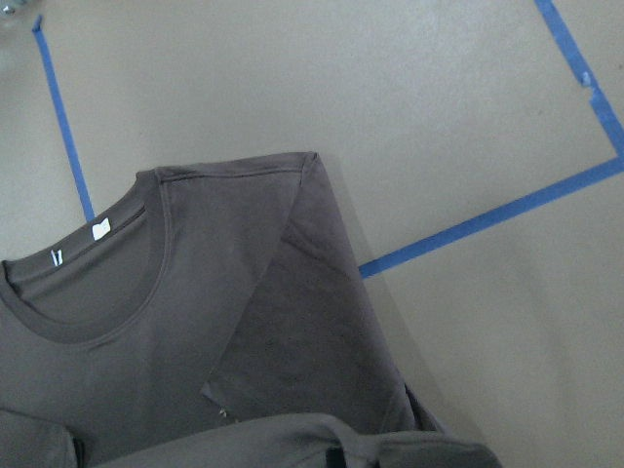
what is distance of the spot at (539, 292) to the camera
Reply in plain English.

Somewhere near 29.3 cm.

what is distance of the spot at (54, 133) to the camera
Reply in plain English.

Somewhere near 42.9 cm.

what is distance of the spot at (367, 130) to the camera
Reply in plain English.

Somewhere near 33.8 cm.

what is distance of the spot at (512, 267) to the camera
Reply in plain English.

Somewhere near 30.0 cm.

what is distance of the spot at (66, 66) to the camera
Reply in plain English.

Somewhere near 43.1 cm.

